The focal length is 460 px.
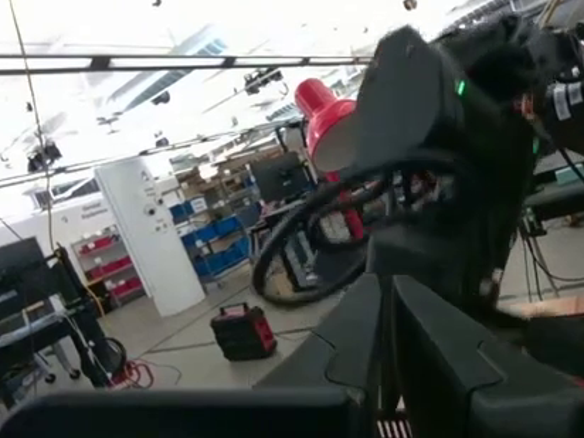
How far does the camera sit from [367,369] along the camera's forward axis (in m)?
0.061

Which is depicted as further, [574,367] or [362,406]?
[574,367]

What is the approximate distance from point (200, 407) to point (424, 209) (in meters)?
0.238

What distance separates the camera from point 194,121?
17.856ft

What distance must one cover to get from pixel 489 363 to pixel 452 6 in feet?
17.355

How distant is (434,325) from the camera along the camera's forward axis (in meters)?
0.074

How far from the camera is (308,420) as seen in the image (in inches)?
1.36

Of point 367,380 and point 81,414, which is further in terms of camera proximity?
point 367,380

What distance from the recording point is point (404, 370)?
8.6 cm

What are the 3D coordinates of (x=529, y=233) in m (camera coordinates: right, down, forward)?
(0.589, 0.035, 1.078)

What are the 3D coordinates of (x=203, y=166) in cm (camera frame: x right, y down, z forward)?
(-101.0, -61.2, 548.2)

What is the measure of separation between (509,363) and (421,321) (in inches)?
0.69

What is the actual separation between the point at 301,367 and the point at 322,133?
607mm

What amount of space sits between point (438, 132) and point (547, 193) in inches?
35.87

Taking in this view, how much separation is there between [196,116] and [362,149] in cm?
541.7

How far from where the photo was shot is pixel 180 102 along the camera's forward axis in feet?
17.668

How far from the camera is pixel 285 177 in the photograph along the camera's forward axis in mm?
4408

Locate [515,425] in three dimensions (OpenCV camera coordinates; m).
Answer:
(0.023, 0.021, 0.045)

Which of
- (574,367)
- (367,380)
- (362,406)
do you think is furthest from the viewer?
(574,367)

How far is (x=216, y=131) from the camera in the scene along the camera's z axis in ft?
17.902

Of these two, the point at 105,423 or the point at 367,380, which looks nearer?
the point at 105,423

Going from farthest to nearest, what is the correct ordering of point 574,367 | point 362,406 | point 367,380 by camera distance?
point 574,367 → point 367,380 → point 362,406

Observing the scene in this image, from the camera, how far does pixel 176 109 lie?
5396 mm
